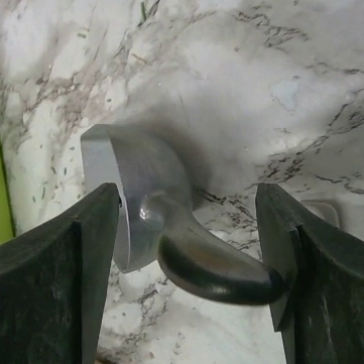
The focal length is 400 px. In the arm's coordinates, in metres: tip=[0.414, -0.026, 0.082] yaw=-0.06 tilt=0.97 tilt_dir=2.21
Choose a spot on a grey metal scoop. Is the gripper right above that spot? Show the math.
Grey metal scoop: at (138, 191)
Going straight down, the gripper lands at: (278, 160)
Error right in the picture ~ -0.050 m
Error up in the picture ~ -0.015 m
Picture right, in the arm's axes = (cos(yaw), sin(yaw)) = (cos(-0.06), sin(-0.06)) = (0.998, -0.060)
Picture up, in the arm's axes = (-sin(yaw), cos(yaw)) = (0.060, 0.998)
Move = error right * picture right + error up * picture up = -0.050 * (0.998, -0.060) + (-0.015) * (0.060, 0.998) = (-0.051, -0.012) m
Target = tip + move = (0.414, -0.026) + (-0.051, -0.012) = (0.363, -0.038) m
Distance to move = sqrt((-0.051)**2 + (-0.012)**2) = 0.052 m
Lined up (within 0.02 m)? 0.052 >= 0.02, so no
